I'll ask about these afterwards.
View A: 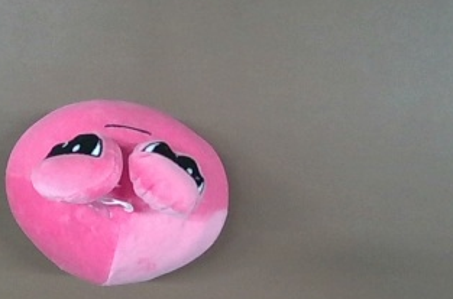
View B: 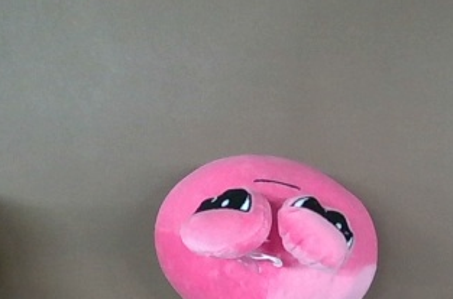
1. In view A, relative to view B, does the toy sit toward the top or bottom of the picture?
top
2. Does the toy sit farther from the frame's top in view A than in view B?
no
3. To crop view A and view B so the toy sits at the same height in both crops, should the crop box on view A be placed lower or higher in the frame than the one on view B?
higher
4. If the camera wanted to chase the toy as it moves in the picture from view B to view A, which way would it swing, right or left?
left
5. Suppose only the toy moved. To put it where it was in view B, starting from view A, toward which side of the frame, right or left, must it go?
right
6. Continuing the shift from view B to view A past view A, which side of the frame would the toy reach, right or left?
left
